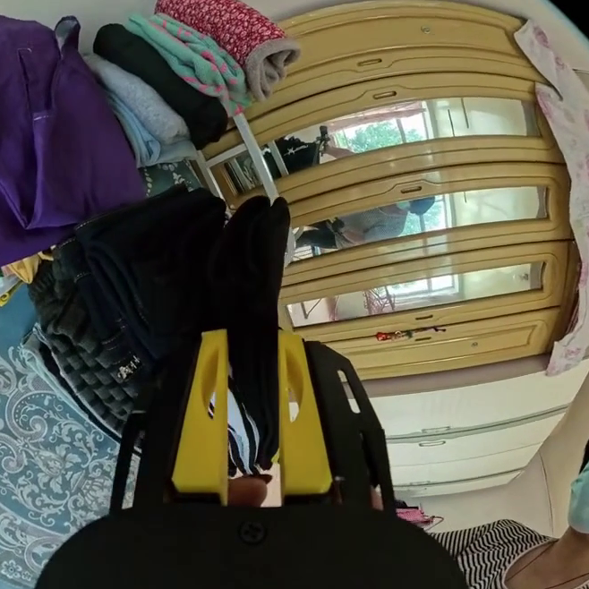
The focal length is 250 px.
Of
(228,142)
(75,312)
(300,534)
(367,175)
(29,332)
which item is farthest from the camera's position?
(367,175)

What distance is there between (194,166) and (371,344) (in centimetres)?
119.8

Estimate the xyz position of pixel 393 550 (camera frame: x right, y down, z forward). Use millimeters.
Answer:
(26, 55, 35)

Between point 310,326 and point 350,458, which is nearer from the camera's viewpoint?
point 350,458

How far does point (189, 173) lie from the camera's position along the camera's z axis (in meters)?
0.72

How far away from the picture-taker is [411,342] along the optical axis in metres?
1.32

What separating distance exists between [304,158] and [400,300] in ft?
2.69

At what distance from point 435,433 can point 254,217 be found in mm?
2088

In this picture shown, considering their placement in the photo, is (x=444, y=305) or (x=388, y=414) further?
(x=388, y=414)

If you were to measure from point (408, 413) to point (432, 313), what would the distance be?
2.468 feet

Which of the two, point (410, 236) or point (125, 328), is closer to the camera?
point (125, 328)

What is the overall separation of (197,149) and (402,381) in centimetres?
160.6

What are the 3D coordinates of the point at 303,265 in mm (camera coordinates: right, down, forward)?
(46, -141, 1221)

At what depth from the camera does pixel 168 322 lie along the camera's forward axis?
19.9 centimetres

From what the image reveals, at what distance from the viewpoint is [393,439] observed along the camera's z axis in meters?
1.70

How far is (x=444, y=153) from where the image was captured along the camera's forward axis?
871mm

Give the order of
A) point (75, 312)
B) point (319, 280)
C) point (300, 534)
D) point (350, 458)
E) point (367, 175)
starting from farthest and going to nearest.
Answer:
point (319, 280)
point (367, 175)
point (75, 312)
point (350, 458)
point (300, 534)

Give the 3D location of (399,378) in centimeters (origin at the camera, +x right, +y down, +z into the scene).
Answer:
(70.0, 51.1, 151.5)

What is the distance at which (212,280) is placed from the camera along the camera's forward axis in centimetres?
22.1

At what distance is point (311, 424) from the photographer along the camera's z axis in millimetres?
73

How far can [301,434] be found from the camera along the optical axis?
2.74 inches

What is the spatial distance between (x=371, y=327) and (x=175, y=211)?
123.0cm

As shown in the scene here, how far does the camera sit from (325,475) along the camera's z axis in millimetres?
58
